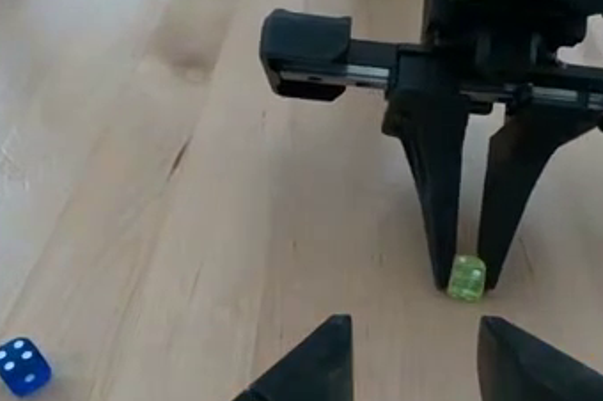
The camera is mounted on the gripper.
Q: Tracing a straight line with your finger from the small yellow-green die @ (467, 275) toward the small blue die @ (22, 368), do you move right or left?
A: left
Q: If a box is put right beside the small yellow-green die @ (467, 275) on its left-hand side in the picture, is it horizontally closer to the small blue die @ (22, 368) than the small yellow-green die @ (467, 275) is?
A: yes
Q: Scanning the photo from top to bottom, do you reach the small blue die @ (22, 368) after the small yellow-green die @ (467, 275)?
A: yes
